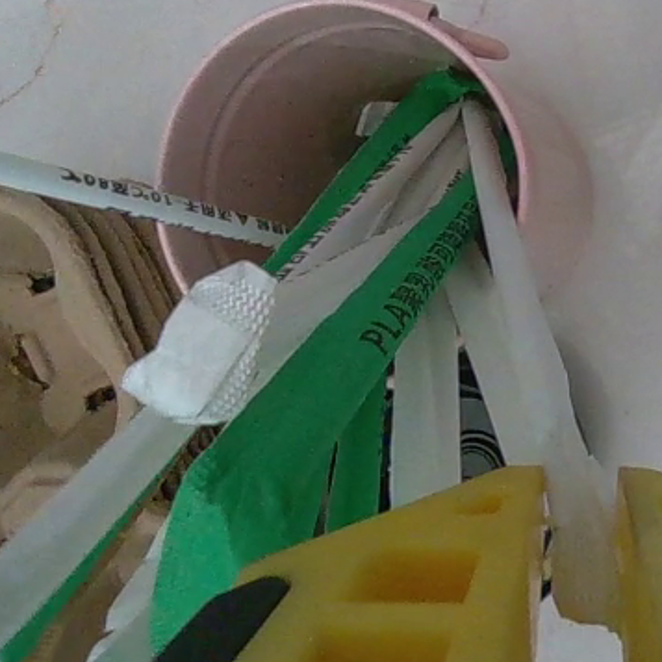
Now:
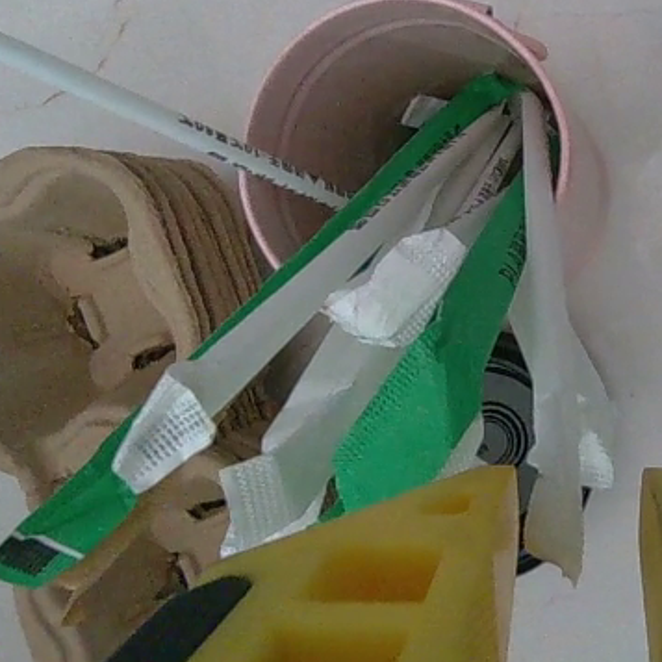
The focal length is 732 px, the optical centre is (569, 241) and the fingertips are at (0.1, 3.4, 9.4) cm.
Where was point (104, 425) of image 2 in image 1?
[47, 485]
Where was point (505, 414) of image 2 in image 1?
[488, 443]
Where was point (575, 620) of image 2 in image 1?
[571, 651]
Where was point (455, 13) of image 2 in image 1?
[391, 18]
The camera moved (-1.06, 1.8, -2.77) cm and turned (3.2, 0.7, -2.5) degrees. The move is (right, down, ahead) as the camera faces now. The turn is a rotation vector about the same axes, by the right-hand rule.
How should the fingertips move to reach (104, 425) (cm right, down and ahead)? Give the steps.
In image 1: (47, 485)
Lens distortion: small
Corrected for the turn = (47, 485) rotated by (-3.2, -0.7, 2.5) degrees = (11, 510)
Disparity in x = 11 - 104 = -93 px
Pixels from centre = 11 - 569 = -558 px
Depth = (focal length · move right - pixels from centre · move ahead) / disparity = (732 · (-1.06) - (-558) · (-2.77)) / (-93) = (-775.92 - 1545.66) / (-93) = -2321.58 / (-93) = 25.0 cm
Right of the camera ≈ -16.1 cm
Down from the camera ≈ 6.4 cm
Offset = (right, down, depth) - fingertips = (-16.1, 6.4, 25.0) - (0.1, 3.4, 9.4) = (-16.2, 3.0, 15.6) cm
If I closed now, would that point be between the fingertips? no
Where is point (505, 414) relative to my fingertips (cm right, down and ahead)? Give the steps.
In image 1: (488, 443)
Lens distortion: small
Corrected for the turn = (488, 443) rotated by (-3.2, -0.7, 2.5) degrees = (468, 484)
Disparity in y = 484 - 414 = 70 px
Pixels from centre = 484 - 241 = 243 px
Depth = (focal length · move down - pixels from centre · move ahead) / disparity = (732 · 1.8 - 243 · (-2.77)) / 70 = (1317.6 - (-673.11)) / 70 = 1990.71 / 70 = 28.4 cm
Right of the camera = (x - centre x) · depth / focal length = (505 - 569) · 28.4 / 732 = -2.5 cm
Down from the camera = (y - centre y) · depth / focal length = (414 - 241) · 28.4 / 732 = 6.7 cm
Offset = (right, down, depth) - fingertips = (-2.5, 6.7, 28.4) - (0.1, 3.4, 9.4) = (-2.6, 3.3, 19.0) cm
If I closed now, would that point be between the fingertips? no
